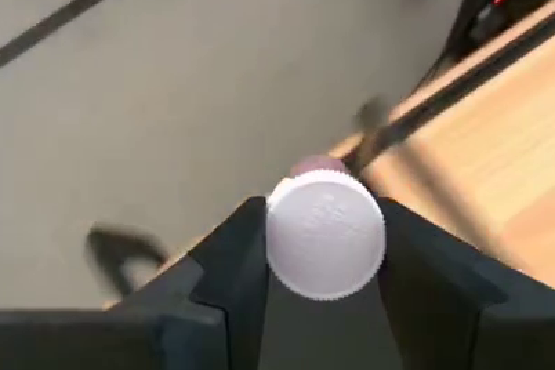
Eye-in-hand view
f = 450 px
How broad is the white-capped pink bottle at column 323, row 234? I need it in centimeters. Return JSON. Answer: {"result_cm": 2.6}
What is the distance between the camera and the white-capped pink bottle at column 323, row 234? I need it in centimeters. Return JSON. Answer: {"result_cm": 9.2}
